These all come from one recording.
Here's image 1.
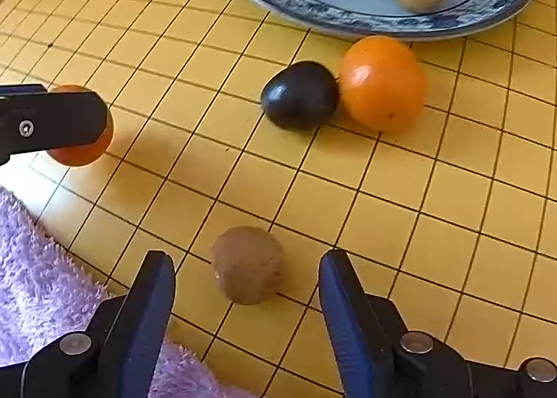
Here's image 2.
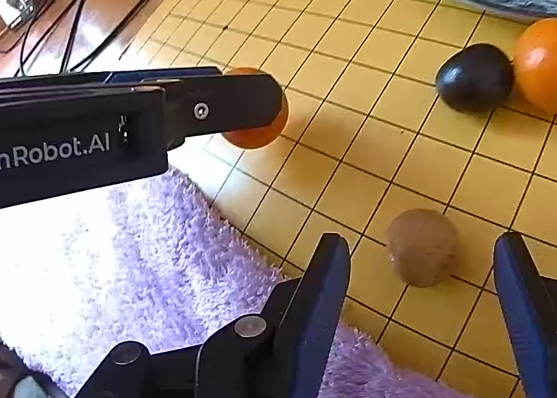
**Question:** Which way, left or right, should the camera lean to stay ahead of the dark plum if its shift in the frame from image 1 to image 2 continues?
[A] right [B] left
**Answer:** A

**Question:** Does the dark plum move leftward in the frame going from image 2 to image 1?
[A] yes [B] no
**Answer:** A

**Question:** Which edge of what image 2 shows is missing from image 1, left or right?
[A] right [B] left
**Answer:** B

